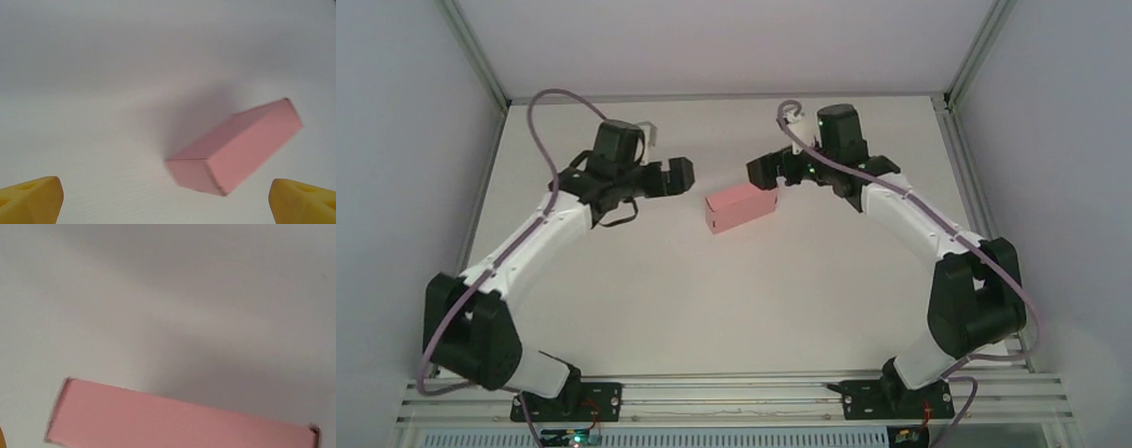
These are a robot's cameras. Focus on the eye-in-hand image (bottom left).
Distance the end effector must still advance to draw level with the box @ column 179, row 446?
About 2.4 inches
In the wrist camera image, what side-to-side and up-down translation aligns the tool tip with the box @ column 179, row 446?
0.1 inches left and 2.8 inches down
